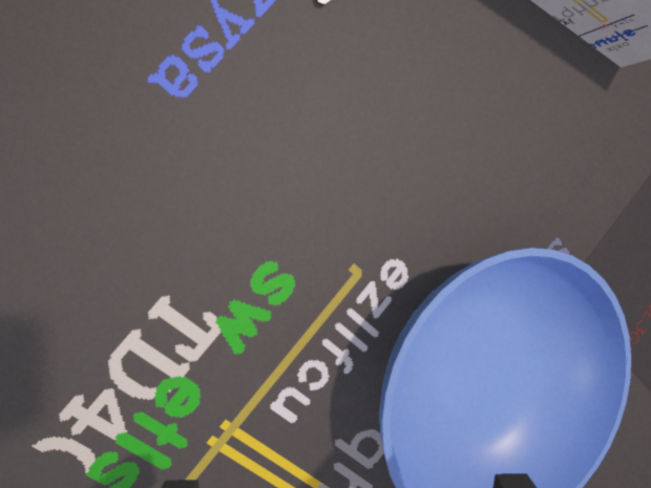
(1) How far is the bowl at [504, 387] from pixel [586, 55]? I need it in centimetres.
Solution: Approximately 16.3 cm.
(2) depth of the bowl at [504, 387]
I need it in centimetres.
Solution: Approximately 21.2 cm.
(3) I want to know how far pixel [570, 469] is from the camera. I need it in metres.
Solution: Approximately 0.201 m.
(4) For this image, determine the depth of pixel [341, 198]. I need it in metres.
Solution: Approximately 0.177 m.
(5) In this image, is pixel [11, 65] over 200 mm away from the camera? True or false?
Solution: False.
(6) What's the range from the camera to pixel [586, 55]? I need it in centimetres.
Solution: Approximately 21.0 cm.
